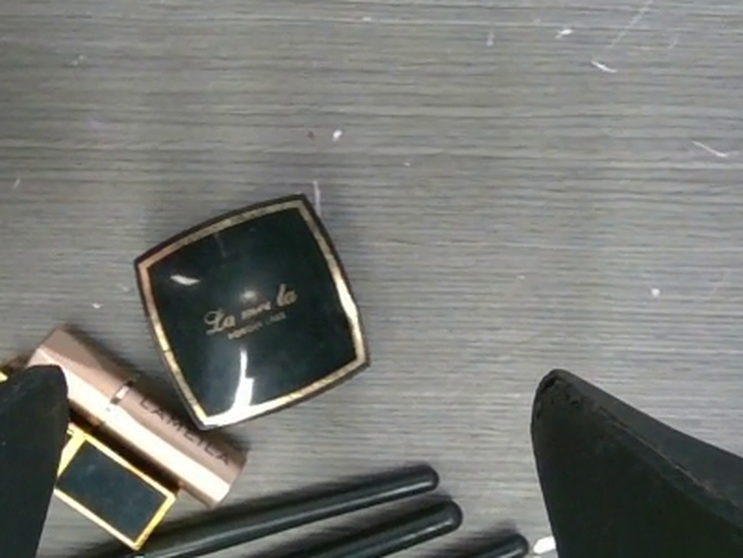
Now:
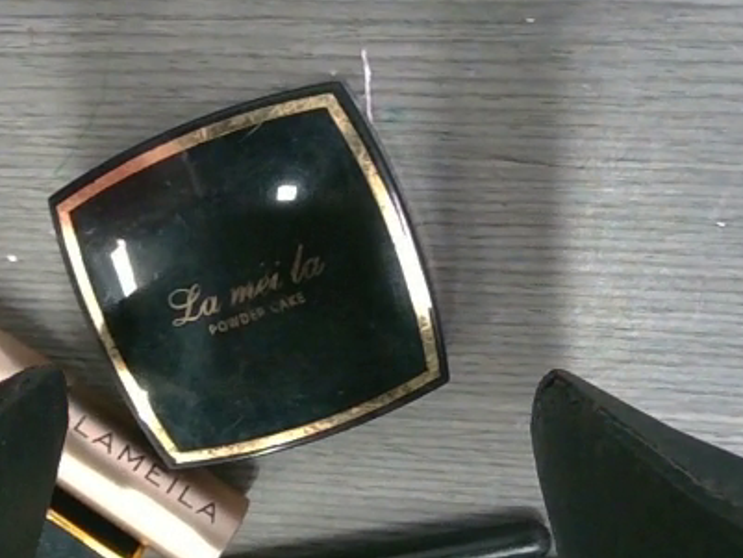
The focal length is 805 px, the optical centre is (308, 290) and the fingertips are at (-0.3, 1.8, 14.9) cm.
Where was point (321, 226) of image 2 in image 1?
[294, 274]
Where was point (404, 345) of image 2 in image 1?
[343, 343]
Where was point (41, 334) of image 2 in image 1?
[109, 353]
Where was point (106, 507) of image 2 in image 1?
[156, 457]
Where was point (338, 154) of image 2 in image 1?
[304, 234]
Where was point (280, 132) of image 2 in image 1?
[271, 221]
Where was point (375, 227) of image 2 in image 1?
[325, 274]
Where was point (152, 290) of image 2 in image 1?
[194, 313]
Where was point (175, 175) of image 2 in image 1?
[209, 246]
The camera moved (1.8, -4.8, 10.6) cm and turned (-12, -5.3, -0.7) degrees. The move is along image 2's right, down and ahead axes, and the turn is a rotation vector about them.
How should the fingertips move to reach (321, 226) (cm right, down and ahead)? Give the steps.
In image 1: (294, 274)
Lens distortion: small
With the camera's turn undone = (294, 274) rotated by (12, 5.3, 0.7) degrees = (371, 102)
Parallax in y = 102 - 226 = -124 px
Pixels from centre = 102 - 290 = -188 px
Depth = (focal length * move down - pixels from centre * move ahead) / parallax = (805 * (-4.8) - (-188) * 10.6) / (-124) = (-3864 - (-1992.8)) / (-124) = -1871.2 / (-124) = 15.1 cm
Right of the camera = (x - centre x) * depth / focal length = (321 - 308) * 15.1 / 805 = 0.2 cm
Down from the camera = (y - centre y) * depth / focal length = (226 - 290) * 15.1 / 805 = -1.2 cm
From the fingertips = (right, down, depth) - fingertips = (0.2, -1.2, 15.1) - (-0.3, 1.8, 14.9) = (0.5, -3.0, 0.2) cm
Between the fingers? no
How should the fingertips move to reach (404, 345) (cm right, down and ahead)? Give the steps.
In image 1: (343, 343)
Lens distortion: small
With the camera's turn undone = (343, 343) rotated by (12, 5.3, 0.7) degrees = (419, 174)
Parallax in y = 174 - 345 = -171 px
Pixels from centre = 174 - 290 = -116 px
Depth = (focal length * move down - pixels from centre * move ahead) / parallax = (805 * (-4.8) - (-116) * 10.6) / (-171) = (-3864 - (-1229.6)) / (-171) = -2634.4 / (-171) = 15.4 cm
Right of the camera = (x - centre x) * depth / focal length = (404 - 308) * 15.4 / 805 = 1.8 cm
Down from the camera = (y - centre y) * depth / focal length = (345 - 290) * 15.4 / 805 = 1.1 cm
From the fingertips = (right, down, depth) - fingertips = (1.8, 1.1, 15.4) - (-0.3, 1.8, 14.9) = (2.1, -0.7, 0.5) cm
Between the fingers? maybe
